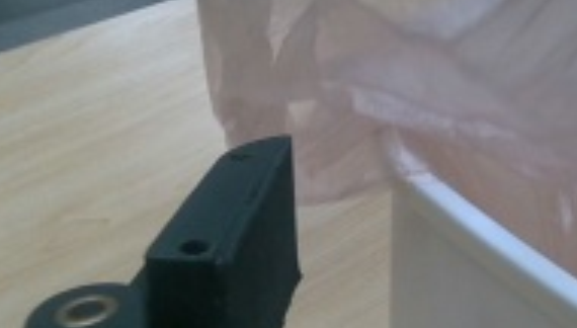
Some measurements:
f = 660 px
I'd like the distance from the camera to the spot at pixel [34, 7]. (Unit: centimetres) Return JSON.
Answer: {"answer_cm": 171.2}
Now find how far the spot at pixel [34, 238] is from the spot at pixel [13, 268]. (Unit: centimetres) Return JSON.
Answer: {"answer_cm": 1.9}
At what distance from the camera does the spot at pixel [34, 238] appear (centimetres)? Return JSON.
Answer: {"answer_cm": 34.8}
The spot at pixel [265, 268] or the spot at pixel [350, 314], farther from camera? Return JSON.
Answer: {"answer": "spot at pixel [350, 314]"}
For the spot at pixel [135, 299] and the spot at pixel [119, 186], whose distance to the camera is larger? Return JSON.
Answer: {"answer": "spot at pixel [119, 186]"}
distance from camera to the spot at pixel [13, 268] (centimetres)? Return JSON.
Answer: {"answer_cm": 33.5}
